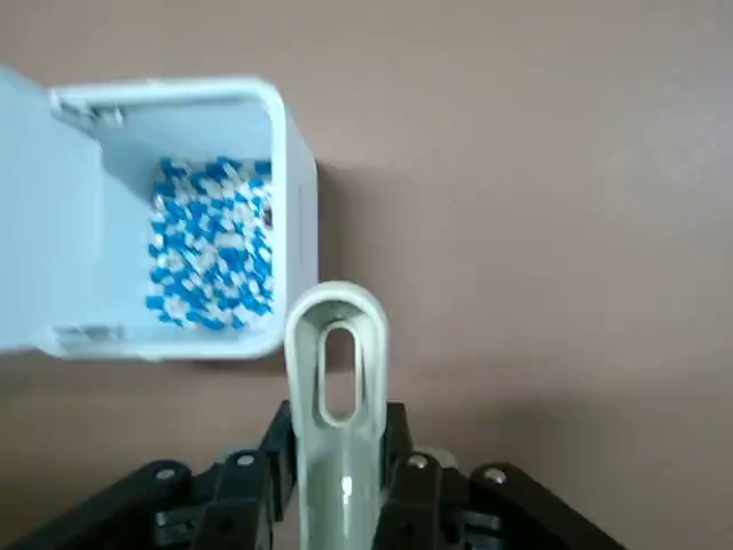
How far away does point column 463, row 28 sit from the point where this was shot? 35 centimetres
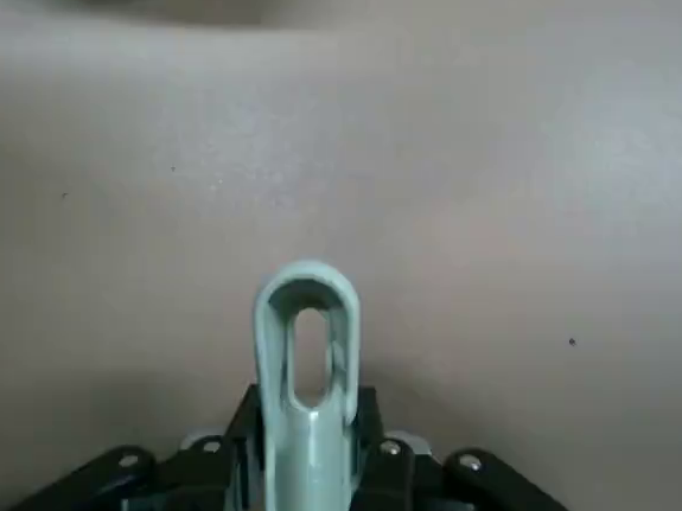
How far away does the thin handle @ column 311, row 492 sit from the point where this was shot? 14 centimetres
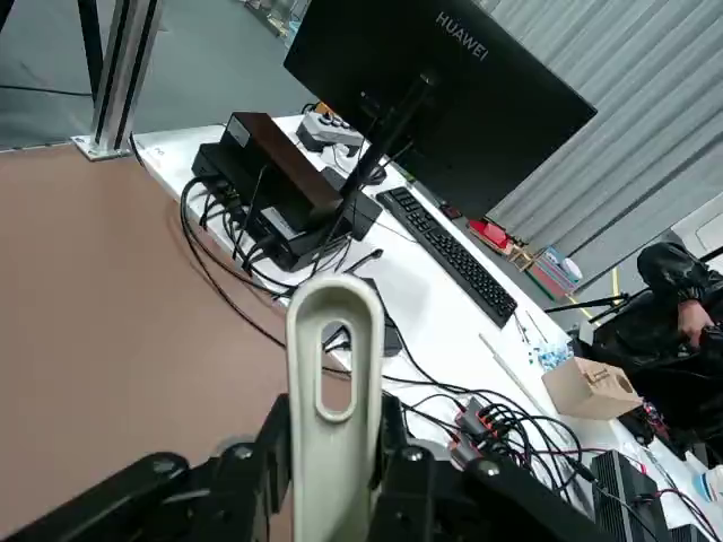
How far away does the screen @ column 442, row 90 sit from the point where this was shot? 80 centimetres
